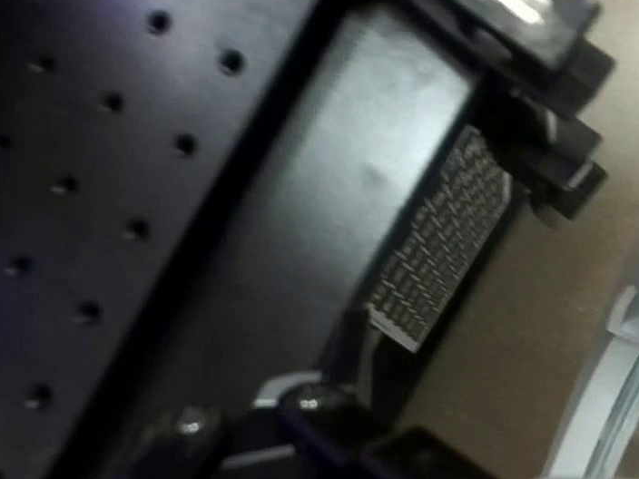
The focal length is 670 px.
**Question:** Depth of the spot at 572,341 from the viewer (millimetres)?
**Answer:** Roughly 828 millimetres

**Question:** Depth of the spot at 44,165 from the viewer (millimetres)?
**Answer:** Roughly 191 millimetres

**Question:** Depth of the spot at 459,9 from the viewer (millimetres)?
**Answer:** Roughly 147 millimetres

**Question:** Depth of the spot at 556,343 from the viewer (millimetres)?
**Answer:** Roughly 834 millimetres

